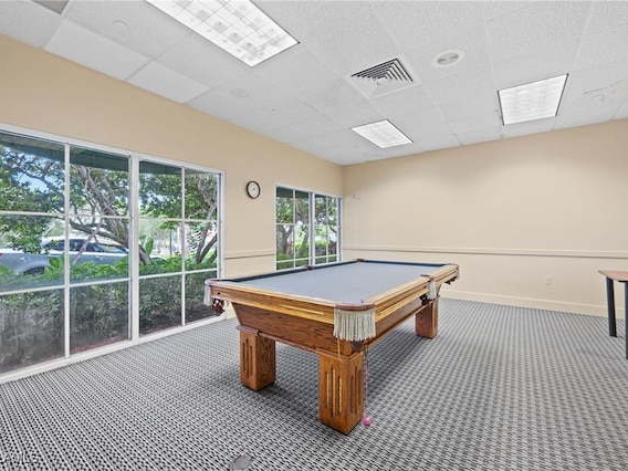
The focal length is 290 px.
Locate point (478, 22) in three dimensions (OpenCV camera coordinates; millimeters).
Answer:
(1207, -1563, 2132)

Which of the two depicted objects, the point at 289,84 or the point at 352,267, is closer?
the point at 289,84

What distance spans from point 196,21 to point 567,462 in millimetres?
3587

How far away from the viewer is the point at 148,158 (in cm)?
332

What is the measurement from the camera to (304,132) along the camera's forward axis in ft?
14.5

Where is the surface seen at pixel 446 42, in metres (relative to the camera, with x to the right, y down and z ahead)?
(1.07, -1.56, 2.35)

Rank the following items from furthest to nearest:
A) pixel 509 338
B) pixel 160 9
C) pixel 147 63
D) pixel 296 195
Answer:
pixel 296 195, pixel 509 338, pixel 147 63, pixel 160 9

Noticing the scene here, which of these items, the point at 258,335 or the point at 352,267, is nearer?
the point at 258,335

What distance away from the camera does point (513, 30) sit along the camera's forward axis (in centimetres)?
220

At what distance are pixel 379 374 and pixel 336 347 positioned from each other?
0.97 m

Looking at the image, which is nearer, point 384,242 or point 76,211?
point 76,211

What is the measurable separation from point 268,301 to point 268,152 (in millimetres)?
3344

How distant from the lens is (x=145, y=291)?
3.35 m

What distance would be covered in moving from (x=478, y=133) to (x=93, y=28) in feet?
15.6

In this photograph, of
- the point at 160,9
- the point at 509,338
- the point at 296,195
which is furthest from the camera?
the point at 296,195

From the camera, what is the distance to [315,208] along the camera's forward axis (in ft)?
19.6

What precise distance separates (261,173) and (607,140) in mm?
4961

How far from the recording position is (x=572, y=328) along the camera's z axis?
3.56 metres

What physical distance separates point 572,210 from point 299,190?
4305 mm

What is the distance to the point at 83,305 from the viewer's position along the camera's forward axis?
290 centimetres

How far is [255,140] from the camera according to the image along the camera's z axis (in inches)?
177

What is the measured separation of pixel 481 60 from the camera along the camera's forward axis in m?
2.58

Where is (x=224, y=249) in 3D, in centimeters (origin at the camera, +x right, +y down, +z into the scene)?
(-122, 19, 401)
